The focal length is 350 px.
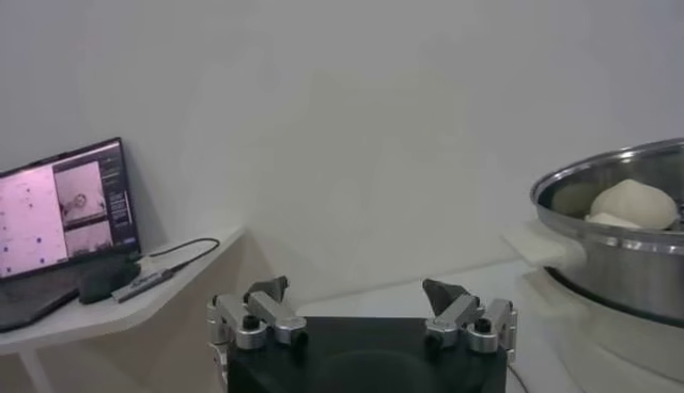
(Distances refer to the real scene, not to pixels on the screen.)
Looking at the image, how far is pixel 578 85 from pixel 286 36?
54.0cm

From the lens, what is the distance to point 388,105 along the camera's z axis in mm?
671

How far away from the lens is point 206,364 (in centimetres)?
84.9

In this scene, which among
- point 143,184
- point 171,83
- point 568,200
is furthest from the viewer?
point 143,184

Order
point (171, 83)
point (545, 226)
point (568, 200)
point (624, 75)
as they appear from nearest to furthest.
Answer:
point (545, 226) → point (568, 200) → point (624, 75) → point (171, 83)

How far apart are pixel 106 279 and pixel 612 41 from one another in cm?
90.9

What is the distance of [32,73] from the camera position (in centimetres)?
75.5

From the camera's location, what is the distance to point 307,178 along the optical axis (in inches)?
28.33

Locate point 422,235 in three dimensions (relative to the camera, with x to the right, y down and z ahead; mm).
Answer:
(160, 75, 711)

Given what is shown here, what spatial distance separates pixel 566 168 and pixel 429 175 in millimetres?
270

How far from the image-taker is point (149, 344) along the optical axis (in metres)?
0.860

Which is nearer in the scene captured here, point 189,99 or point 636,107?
point 636,107

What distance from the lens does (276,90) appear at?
2.276ft

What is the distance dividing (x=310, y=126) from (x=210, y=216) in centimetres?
29.6

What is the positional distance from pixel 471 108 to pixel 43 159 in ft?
3.007

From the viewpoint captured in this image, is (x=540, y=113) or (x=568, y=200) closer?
(x=568, y=200)

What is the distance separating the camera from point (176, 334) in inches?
33.14

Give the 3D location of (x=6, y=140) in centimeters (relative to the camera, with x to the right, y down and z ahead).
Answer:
(-76.9, -13.2, 79.6)

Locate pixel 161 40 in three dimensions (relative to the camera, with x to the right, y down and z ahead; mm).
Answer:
(-367, -319, 704)

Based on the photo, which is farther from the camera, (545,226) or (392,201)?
(392,201)

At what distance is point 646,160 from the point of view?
42.8cm

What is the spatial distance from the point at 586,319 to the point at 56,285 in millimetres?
794

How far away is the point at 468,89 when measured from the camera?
0.646 meters
